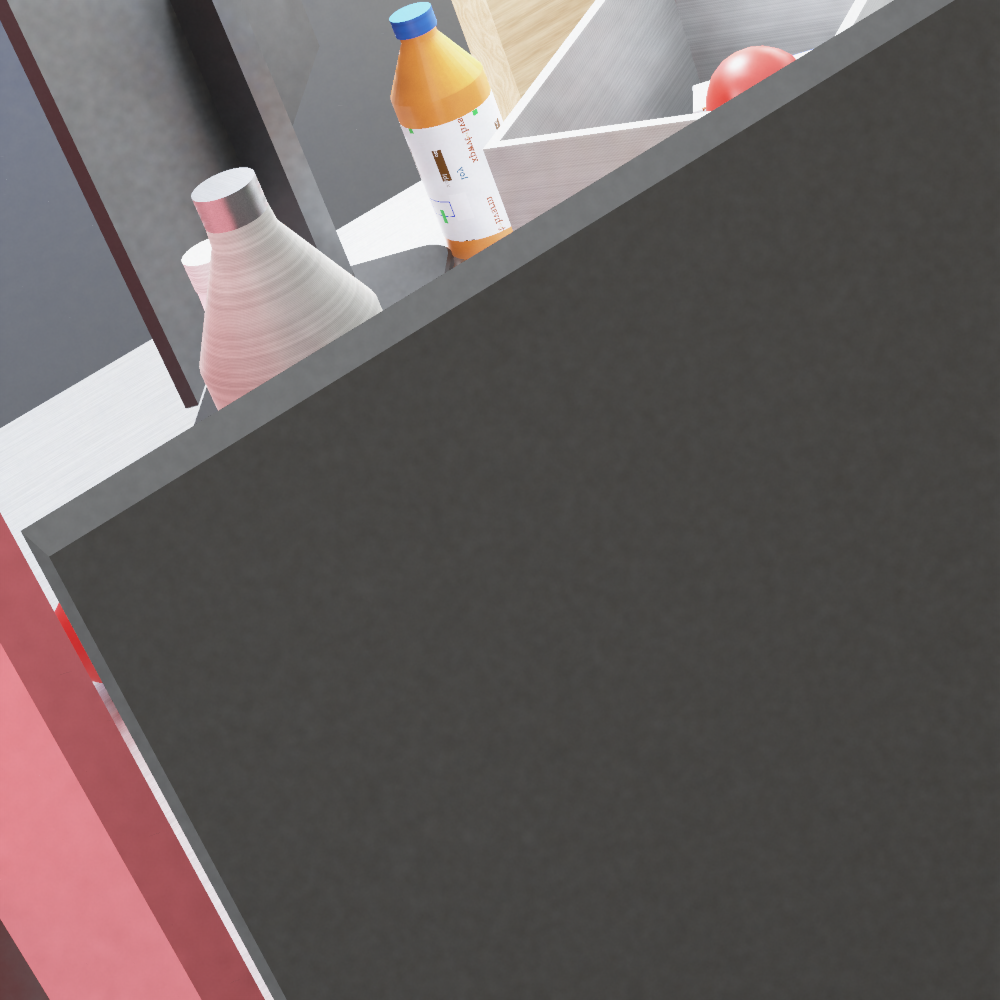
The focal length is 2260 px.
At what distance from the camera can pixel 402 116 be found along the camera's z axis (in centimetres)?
155.0

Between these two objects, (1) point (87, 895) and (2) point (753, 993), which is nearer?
(2) point (753, 993)

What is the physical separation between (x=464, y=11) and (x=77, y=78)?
179.3cm

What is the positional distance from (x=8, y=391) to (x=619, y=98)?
204.8 cm

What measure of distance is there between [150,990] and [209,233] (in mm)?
331

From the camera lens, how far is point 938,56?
2.108 ft

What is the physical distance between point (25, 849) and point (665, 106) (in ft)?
2.216

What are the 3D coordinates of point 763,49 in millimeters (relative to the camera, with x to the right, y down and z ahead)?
(154, -263, 1321)

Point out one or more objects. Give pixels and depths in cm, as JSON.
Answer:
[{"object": "bottle", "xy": [448, 130], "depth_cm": 154.1}]

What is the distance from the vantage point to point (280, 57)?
5.235 ft

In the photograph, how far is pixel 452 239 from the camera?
1597mm

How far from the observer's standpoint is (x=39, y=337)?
3.462 meters

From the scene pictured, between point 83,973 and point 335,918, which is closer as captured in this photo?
point 335,918

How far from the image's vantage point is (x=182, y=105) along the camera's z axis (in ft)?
4.482

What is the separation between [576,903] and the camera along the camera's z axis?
0.668 meters

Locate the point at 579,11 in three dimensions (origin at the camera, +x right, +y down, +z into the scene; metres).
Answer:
(0.104, -0.637, 2.953)

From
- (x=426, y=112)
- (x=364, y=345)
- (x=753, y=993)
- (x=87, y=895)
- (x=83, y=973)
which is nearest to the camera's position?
(x=364, y=345)

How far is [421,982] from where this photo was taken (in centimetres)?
64.7
